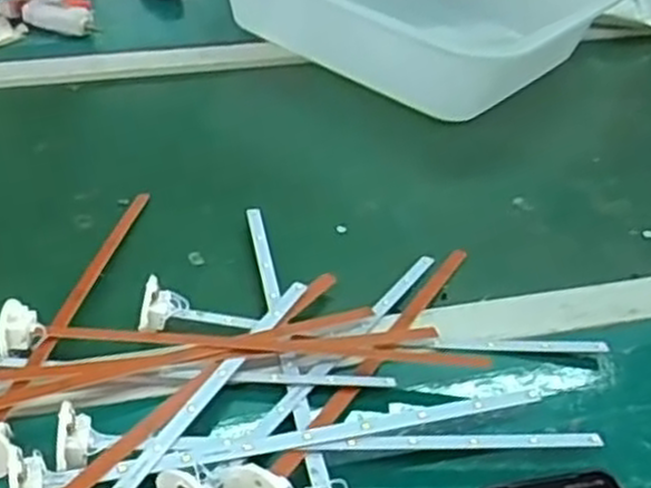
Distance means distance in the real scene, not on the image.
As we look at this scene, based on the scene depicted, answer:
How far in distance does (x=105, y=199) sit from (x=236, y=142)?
13.8 cm

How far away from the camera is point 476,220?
679 millimetres

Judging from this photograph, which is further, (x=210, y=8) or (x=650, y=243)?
(x=210, y=8)

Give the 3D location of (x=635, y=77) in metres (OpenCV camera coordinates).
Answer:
(0.329, -0.178, 0.939)

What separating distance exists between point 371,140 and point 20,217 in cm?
31.2

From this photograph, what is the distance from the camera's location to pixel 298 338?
525 millimetres

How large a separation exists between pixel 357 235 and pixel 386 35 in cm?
25.2

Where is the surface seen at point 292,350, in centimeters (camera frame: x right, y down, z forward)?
(-2.1, 6.6, 51.4)

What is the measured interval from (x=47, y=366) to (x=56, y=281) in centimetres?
11.9

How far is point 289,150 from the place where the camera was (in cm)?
72.3

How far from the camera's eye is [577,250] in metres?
0.660

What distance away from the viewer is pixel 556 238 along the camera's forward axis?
0.665 meters

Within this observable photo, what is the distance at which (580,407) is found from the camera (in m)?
0.510

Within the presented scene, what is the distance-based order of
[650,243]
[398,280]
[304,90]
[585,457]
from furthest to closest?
[304,90], [650,243], [398,280], [585,457]

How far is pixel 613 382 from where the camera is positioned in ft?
1.727

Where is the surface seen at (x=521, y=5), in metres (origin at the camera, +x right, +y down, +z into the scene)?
(0.205, -0.254, 0.922)

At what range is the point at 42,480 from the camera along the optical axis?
39.7 cm

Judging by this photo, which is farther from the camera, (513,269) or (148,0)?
(148,0)

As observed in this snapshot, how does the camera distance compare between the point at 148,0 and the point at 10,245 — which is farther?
the point at 148,0

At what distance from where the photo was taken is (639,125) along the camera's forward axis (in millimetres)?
843

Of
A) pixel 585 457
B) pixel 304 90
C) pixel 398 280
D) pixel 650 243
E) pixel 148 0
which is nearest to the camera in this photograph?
pixel 585 457

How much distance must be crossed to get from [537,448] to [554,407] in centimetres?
4.2

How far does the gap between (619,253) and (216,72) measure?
42.6cm
